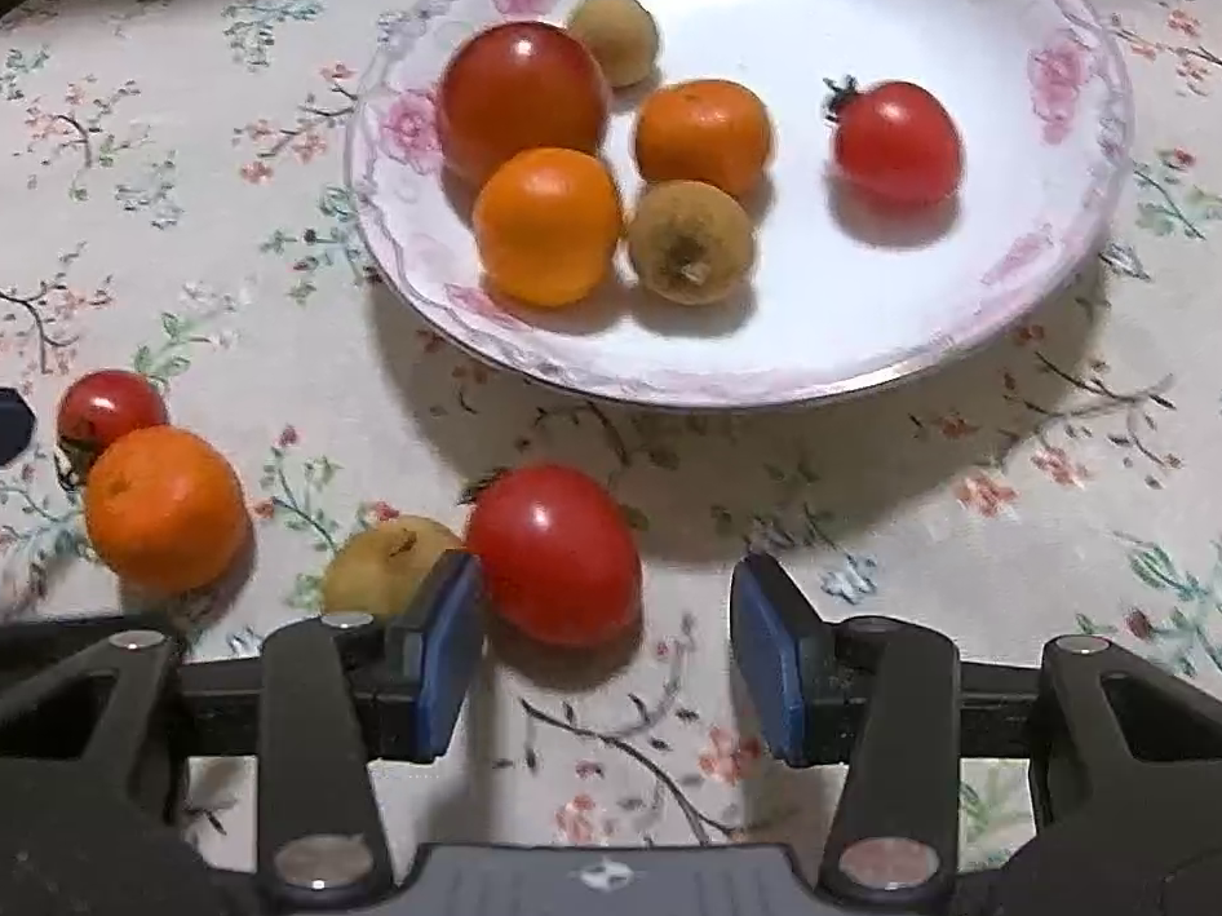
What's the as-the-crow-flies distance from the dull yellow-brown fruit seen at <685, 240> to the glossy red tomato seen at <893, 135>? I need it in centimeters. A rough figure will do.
5 cm
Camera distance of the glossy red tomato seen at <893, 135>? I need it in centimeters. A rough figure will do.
20 cm
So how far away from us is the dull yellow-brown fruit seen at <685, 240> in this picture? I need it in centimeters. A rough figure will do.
19 cm
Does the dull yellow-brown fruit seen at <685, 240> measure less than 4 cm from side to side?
yes
